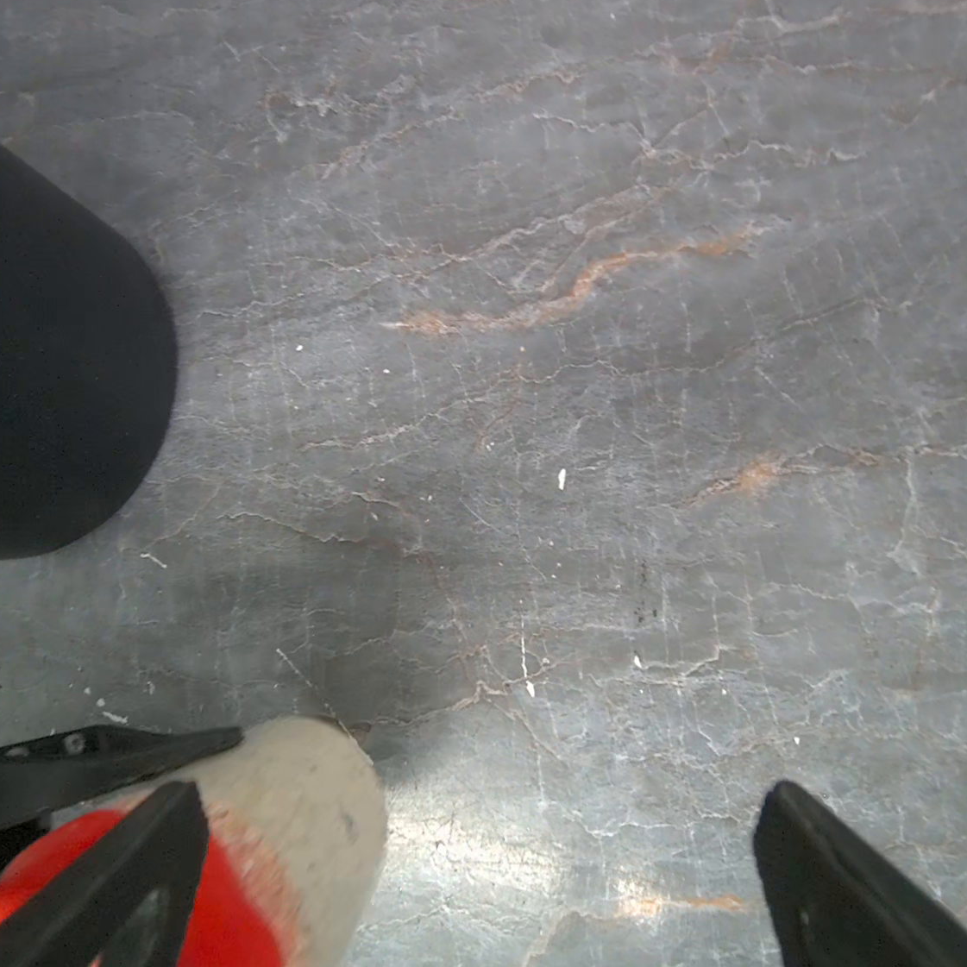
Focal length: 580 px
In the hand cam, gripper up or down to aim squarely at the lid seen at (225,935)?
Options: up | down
down
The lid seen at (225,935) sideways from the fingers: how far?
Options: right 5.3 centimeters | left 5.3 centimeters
left 5.3 centimeters
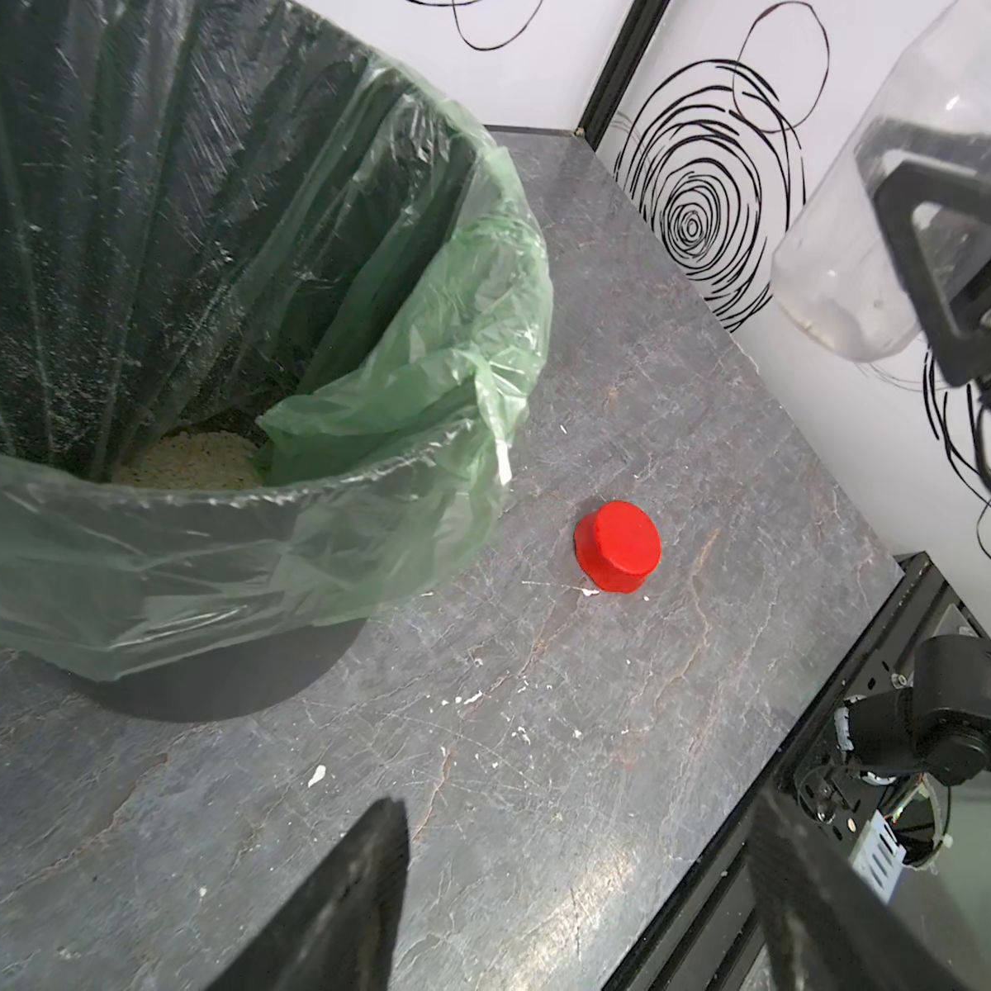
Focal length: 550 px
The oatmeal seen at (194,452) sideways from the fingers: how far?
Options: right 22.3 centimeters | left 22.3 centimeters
left 22.3 centimeters
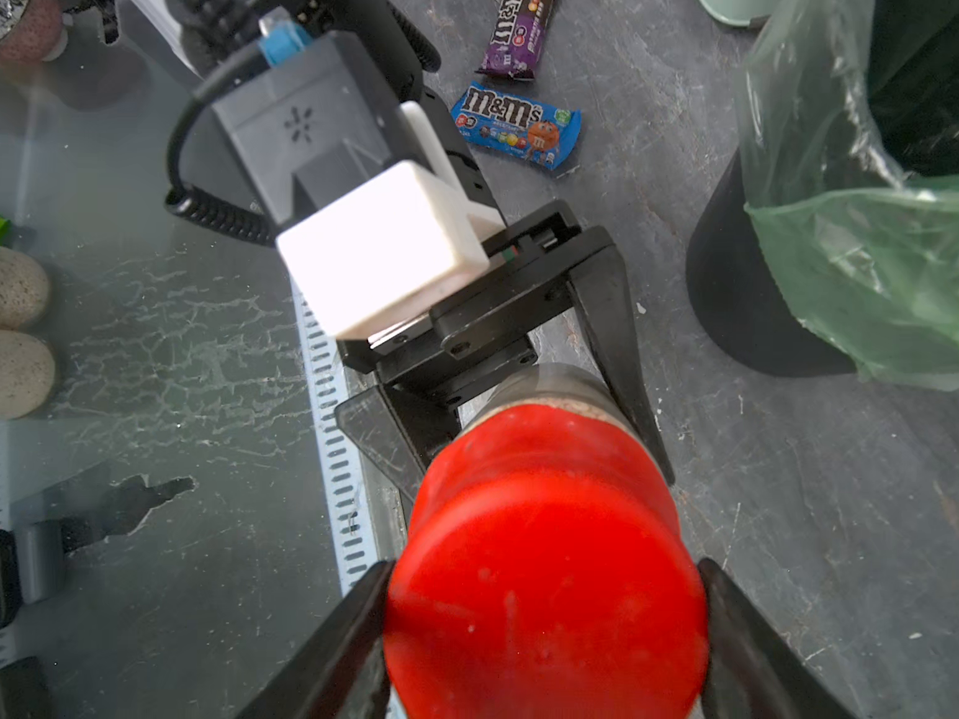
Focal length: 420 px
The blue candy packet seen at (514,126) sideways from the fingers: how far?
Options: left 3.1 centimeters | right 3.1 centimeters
left 3.1 centimeters
